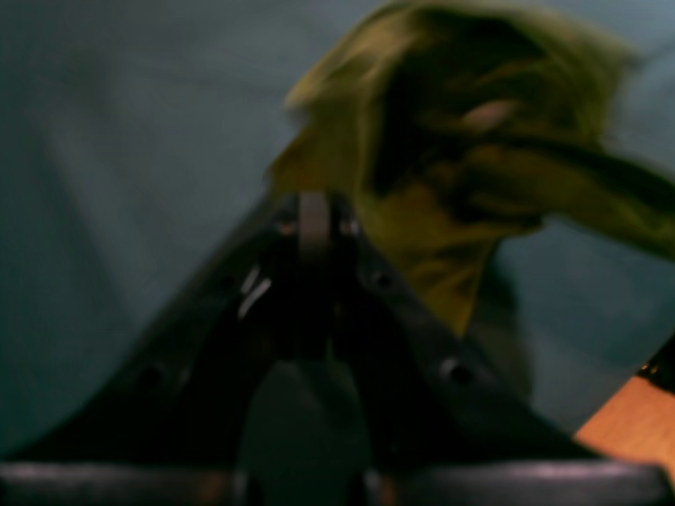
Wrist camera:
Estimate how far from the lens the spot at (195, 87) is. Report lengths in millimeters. 281 mm
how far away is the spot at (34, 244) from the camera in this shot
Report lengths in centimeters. 22.8 cm
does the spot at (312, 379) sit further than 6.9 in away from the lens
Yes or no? Yes
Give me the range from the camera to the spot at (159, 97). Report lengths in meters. 0.274 m
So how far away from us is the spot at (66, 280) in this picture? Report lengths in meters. 0.224 m
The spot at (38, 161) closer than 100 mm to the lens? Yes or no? No
